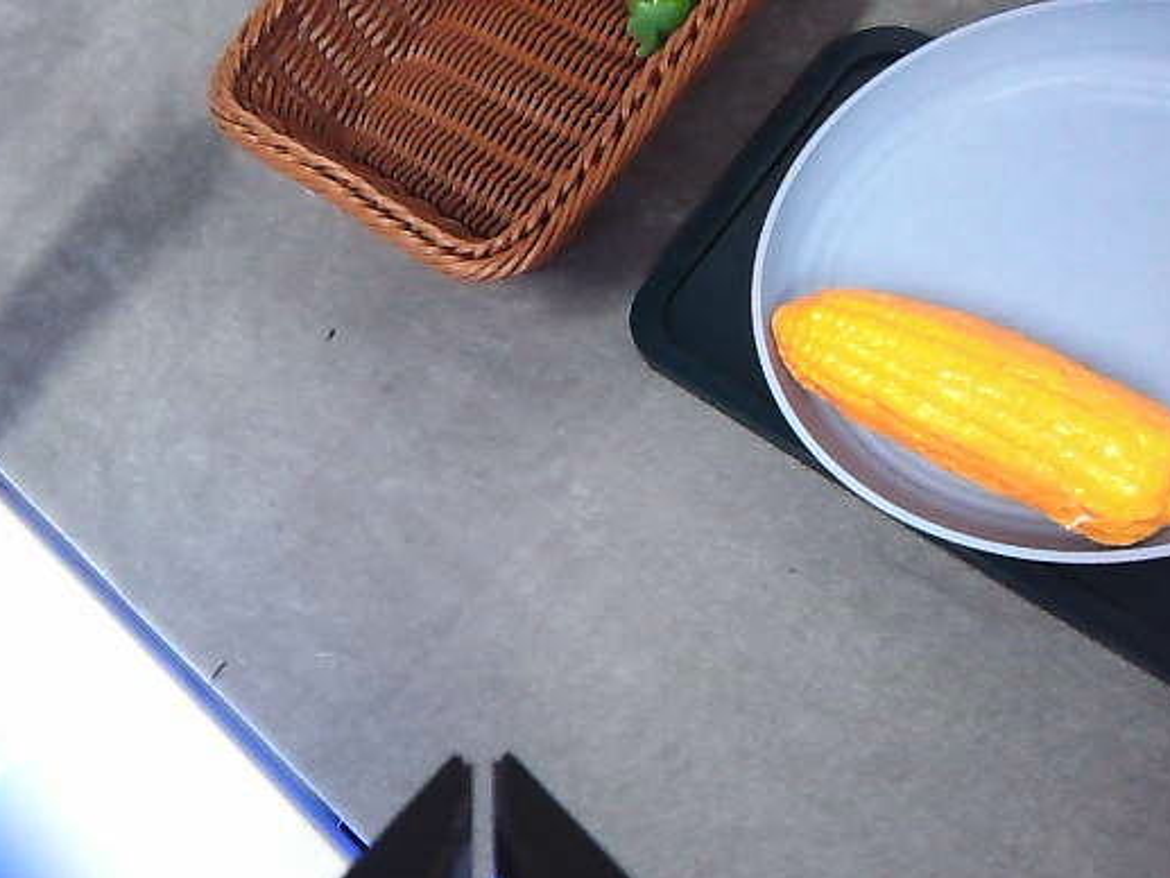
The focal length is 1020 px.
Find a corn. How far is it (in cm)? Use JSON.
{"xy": [999, 408], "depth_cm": 30.7}
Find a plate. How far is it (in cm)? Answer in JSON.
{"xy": [999, 179], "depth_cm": 36.7}
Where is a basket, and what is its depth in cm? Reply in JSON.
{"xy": [467, 125], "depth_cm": 46.7}
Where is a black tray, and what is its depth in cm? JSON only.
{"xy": [693, 304], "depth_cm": 40.2}
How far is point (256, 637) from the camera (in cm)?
43.2
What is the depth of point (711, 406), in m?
0.389
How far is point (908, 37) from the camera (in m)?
0.401
